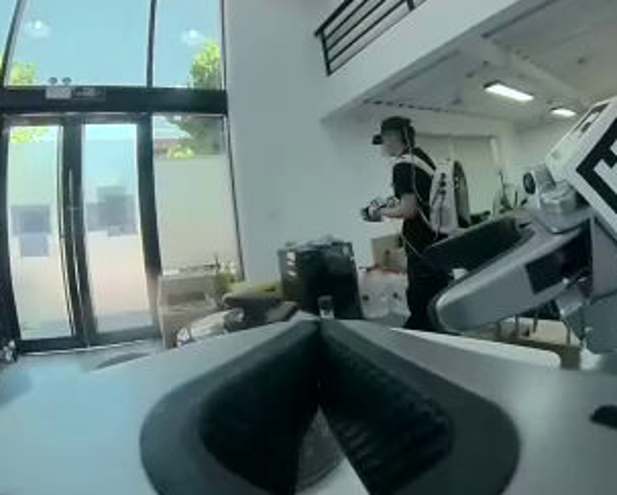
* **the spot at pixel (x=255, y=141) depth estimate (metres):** 4.08
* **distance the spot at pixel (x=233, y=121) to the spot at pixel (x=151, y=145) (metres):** 1.15
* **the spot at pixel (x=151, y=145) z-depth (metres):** 3.61
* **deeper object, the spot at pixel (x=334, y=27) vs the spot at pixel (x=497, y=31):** spot at pixel (x=334, y=27)
